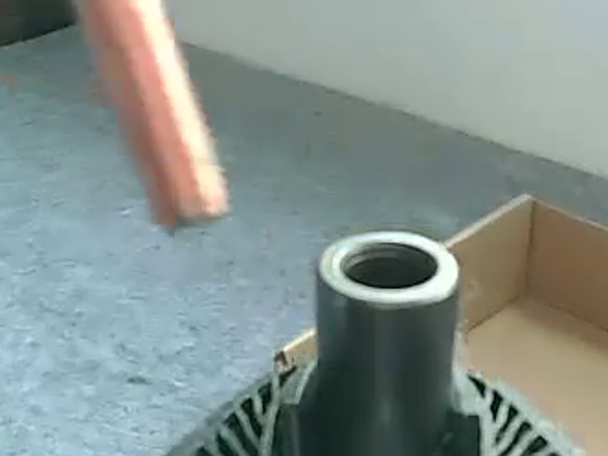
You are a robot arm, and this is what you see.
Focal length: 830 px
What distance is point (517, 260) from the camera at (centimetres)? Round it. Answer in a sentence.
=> From where the picture was taken, point (517, 260) is about 36 cm away.
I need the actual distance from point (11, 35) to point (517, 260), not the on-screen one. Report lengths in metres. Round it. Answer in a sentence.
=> Taking depth into account, point (11, 35) and point (517, 260) are 0.54 m apart.
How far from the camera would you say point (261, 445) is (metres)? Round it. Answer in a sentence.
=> Point (261, 445) lies at roughly 0.10 m from the camera.
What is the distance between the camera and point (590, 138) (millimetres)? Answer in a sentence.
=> The camera is separated from point (590, 138) by 490 mm.
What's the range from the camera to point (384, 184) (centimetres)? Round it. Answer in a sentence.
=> Along the camera's viewing axis, point (384, 184) is 49 cm out.
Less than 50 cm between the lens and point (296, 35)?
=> no
